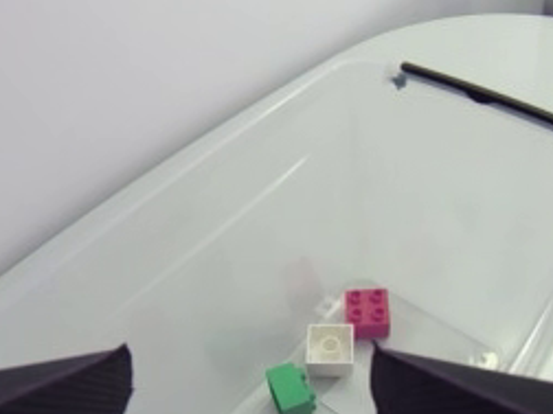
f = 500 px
Figure out whether pixel x=150, y=242 or pixel x=477, y=268 is nearer the camera.

pixel x=150, y=242

How far back from the lens is pixel x=363, y=259? In inches, please. Number only.

15.0

Compare the depth of pixel x=442, y=200 and pixel x=220, y=16. Which is farther?

pixel x=220, y=16

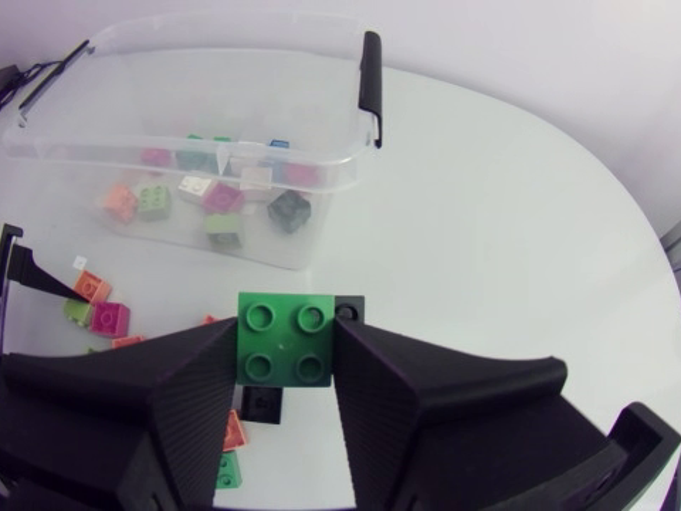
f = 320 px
Figure out whether pixel x=358, y=293 or the dark green brick near x=284, y=338 is nearer the camera.

dark green brick near x=284, y=338

How far back from the lens is pixel x=318, y=437? In inches, please. Number only.

9.5

Compare the depth of pixel x=423, y=100 and pixel x=162, y=284. Which is farther?

pixel x=423, y=100

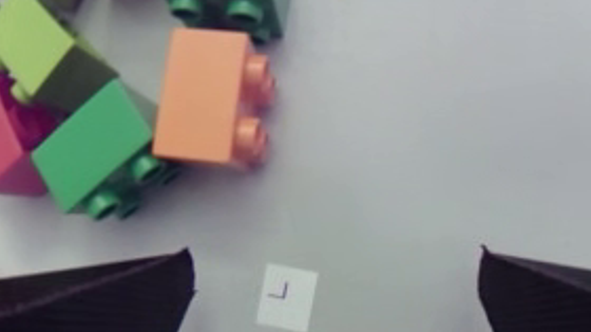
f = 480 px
Figure out whether the green brick near x=91, y=153 or the small white marker near x=286, y=297 is nearer the camera.

green brick

How far back from the lens is pixel x=43, y=96? In inches, please. Number only.

4.6

Compare the depth of the orange brick near x=210, y=94 and pixel x=429, y=89. Which is farther?

pixel x=429, y=89

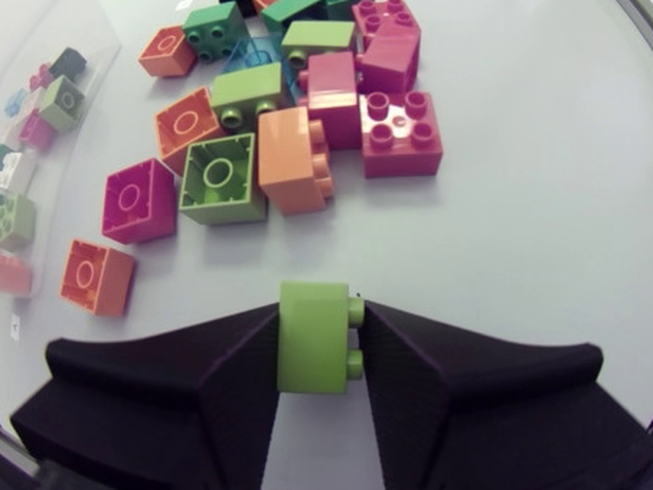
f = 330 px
Figure out whether the lime brick near x=314, y=336 or pixel x=600, y=182 is nearer the camera.

lime brick near x=314, y=336

How far back from the lens is pixel x=571, y=52? In inches, please. Number only.

5.6

Compare the depth of pixel x=251, y=483 and pixel x=80, y=19. Which is farther?

pixel x=80, y=19

